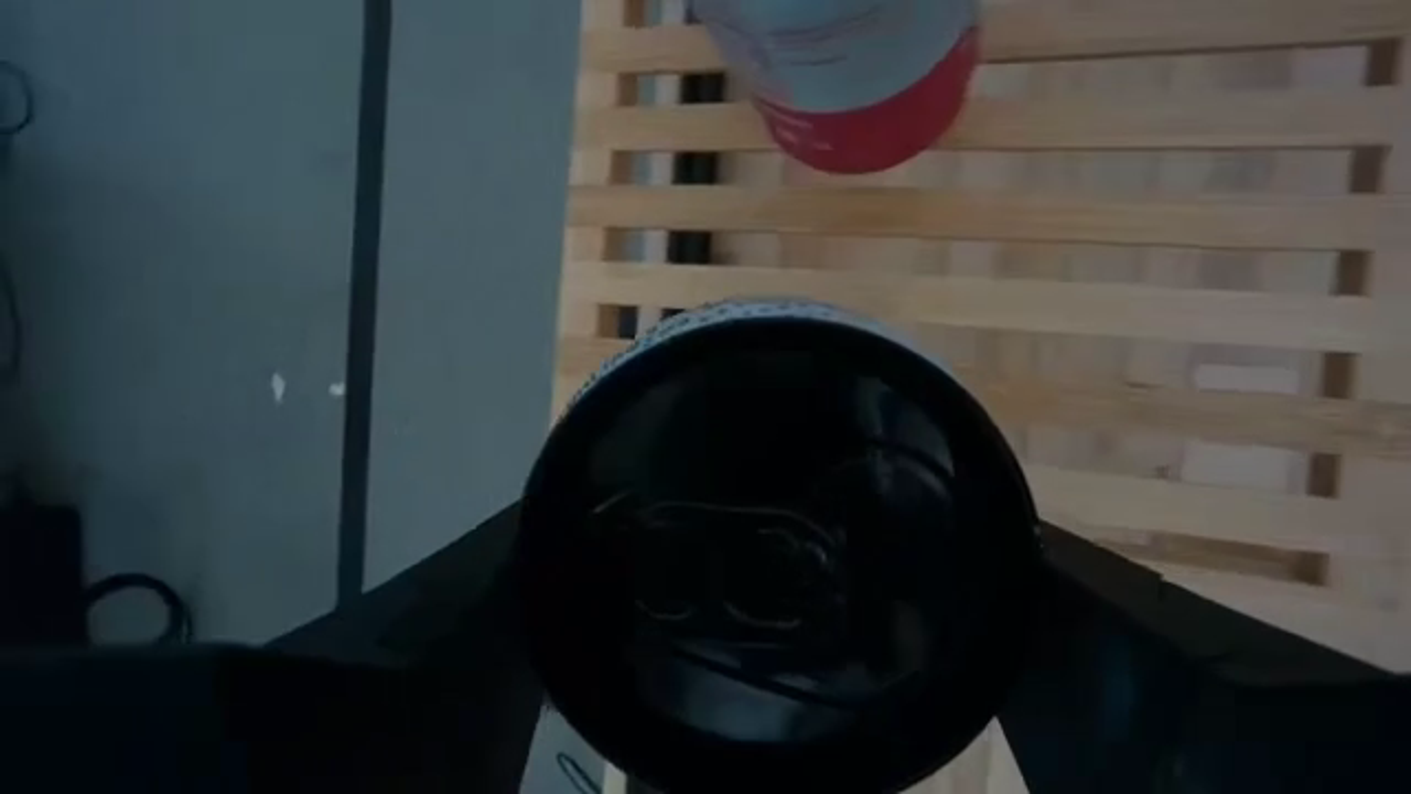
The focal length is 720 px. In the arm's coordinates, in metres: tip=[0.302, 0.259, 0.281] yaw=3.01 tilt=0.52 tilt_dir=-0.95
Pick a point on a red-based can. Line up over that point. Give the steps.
Red-based can: at (854, 67)
Spot straight below the gripper: (776, 528)
Gap right in the picture ≈ 0.006 m
Gap up in the picture ≈ 0.089 m
Picture right, in the arm's axes = (cos(yaw), sin(yaw)) = (cos(3.01), sin(3.01)) = (-0.991, 0.131)
Picture up, in the arm's axes = (-sin(yaw), cos(yaw)) = (-0.131, -0.991)
Move = gap right × picture right + gap up × picture up = 0.006 × (-0.991, 0.131) + 0.089 × (-0.131, -0.991) = (-0.018, -0.087) m
Goal = tip + move = (0.302, 0.259) + (-0.018, -0.087) = (0.284, 0.172) m
Length of the move = √((-0.018)² + (-0.087)²) = 0.089 m
Lined up to begin with (within 0.02 m)? 0.089 ≥ 0.02, so no
